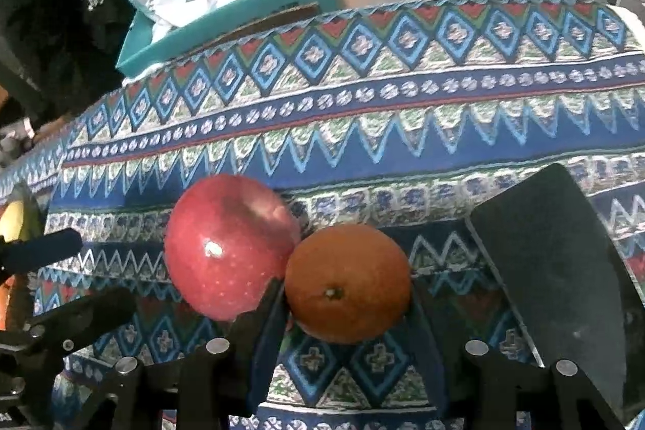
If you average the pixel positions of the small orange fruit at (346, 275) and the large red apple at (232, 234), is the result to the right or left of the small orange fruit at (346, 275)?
Left.

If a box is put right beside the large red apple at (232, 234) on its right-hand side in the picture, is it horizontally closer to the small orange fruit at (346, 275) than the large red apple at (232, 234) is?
Yes.

